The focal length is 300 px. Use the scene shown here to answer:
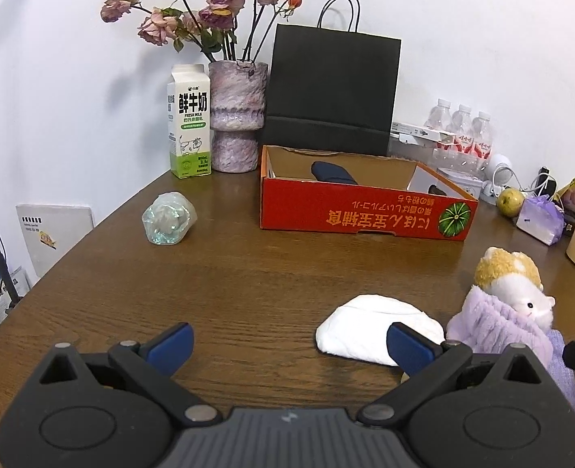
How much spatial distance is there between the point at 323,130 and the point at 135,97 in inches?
19.77

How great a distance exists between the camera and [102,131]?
0.71 metres

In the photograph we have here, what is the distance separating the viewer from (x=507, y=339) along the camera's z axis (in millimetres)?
166

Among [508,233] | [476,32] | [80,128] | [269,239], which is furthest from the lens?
[80,128]

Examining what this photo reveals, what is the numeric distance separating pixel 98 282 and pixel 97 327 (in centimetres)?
6.9

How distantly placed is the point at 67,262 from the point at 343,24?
0.71 metres

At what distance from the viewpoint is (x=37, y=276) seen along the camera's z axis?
0.96m

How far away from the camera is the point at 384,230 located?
1.348 ft

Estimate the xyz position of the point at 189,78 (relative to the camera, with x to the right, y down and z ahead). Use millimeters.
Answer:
(-189, -303, 513)

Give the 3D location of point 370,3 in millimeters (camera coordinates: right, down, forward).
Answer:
(190, -546, 541)

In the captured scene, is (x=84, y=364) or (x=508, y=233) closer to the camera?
(x=84, y=364)

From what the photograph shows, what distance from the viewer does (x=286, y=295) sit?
0.28 metres

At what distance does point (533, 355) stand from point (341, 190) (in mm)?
323

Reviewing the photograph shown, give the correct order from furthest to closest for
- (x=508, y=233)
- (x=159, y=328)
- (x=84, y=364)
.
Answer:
(x=508, y=233) > (x=159, y=328) > (x=84, y=364)

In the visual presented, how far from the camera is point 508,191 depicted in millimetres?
562

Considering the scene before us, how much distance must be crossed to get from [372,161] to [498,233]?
29.5 cm

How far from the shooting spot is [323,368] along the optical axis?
209 millimetres

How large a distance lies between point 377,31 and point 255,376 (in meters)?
0.73

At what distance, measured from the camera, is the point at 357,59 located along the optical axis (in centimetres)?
51.7

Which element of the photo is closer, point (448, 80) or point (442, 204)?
point (442, 204)

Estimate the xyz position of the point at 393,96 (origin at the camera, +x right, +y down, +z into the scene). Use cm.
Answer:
(21.0, -27.7, 53.6)

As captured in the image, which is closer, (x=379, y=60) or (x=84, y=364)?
(x=84, y=364)

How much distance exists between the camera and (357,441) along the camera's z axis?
0.157ft
